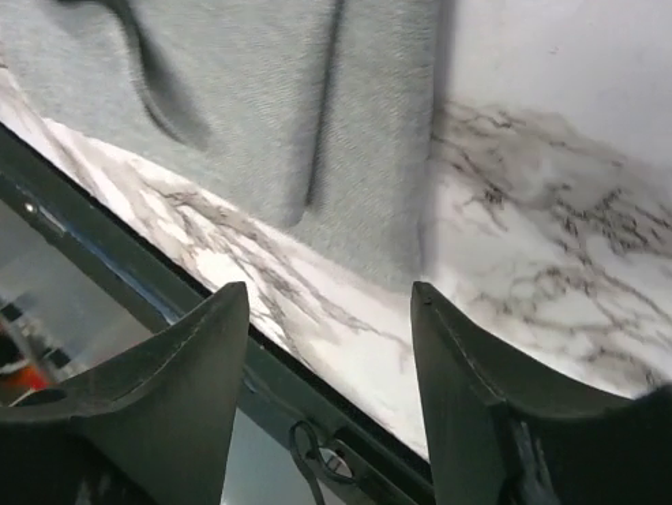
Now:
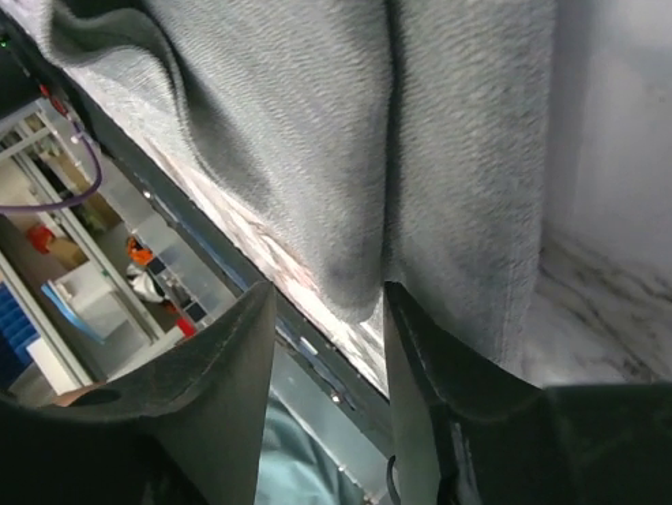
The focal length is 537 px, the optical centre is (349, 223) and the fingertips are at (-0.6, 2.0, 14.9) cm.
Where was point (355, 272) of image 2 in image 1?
[295, 171]
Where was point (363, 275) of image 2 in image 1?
[301, 173]
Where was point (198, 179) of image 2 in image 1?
[112, 161]
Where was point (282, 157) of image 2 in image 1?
[235, 86]
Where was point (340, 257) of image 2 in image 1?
[284, 156]
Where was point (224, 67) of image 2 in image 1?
[185, 21]
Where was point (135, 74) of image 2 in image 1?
[95, 32]
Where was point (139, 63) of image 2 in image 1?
[102, 21]
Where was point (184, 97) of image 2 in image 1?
[140, 53]
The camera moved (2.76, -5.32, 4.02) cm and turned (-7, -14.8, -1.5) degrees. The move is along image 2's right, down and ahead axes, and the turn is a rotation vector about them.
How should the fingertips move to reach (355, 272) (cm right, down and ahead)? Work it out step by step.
Match in image 1: (295, 171)
Lens distortion: small
Corrected for the turn = (295, 171) rotated by (7, 14.8, 1.5) degrees = (437, 103)
Shift in y = 103 − 272 = -169 px
Pixels from centre = 103 − 223 = -120 px
Depth = (focal length × move down − pixels from centre × move ahead) / shift = (537 × (-5.32) − (-120) × 4.02) / (-169) = (-2856.84 − (-482.4)) / (-169) = -2374.44 / (-169) = 14.0 cm
Right of the camera = (x − centre x) × depth / focal length = (355 − 349) × 14.0 / 537 = 0.2 cm
Down from the camera = (y − centre y) × depth / focal length = (272 − 223) × 14.0 / 537 = 1.3 cm
From the fingertips = (right, down, depth) − fingertips = (0.2, 1.3, 14.0) − (-0.6, 2.0, 14.9) = (0.8, -0.7, -0.9) cm
Between the fingers? maybe
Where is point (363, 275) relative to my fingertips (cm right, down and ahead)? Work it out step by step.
Match in image 1: (301, 173)
Lens distortion: small
Corrected for the turn = (301, 173) rotated by (7, 14.8, 1.5) degrees = (444, 105)
Shift in y = 105 − 275 = -170 px
Pixels from centre = 105 − 223 = -118 px
Depth = (focal length × move down − pixels from centre × move ahead) / shift = (537 × (-5.32) − (-118) × 4.02) / (-170) = (-2856.84 − (-474.36)) / (-170) = -2382.48 / (-170) = 14.0 cm
Right of the camera = (x − centre x) × depth / focal length = (363 − 349) × 14.0 / 537 = 0.4 cm
Down from the camera = (y − centre y) × depth / focal length = (275 − 223) × 14.0 / 537 = 1.4 cm
From the fingertips = (right, down, depth) − fingertips = (0.4, 1.4, 14.0) − (-0.6, 2.0, 14.9) = (1.0, -0.6, -0.9) cm
Between the fingers? maybe
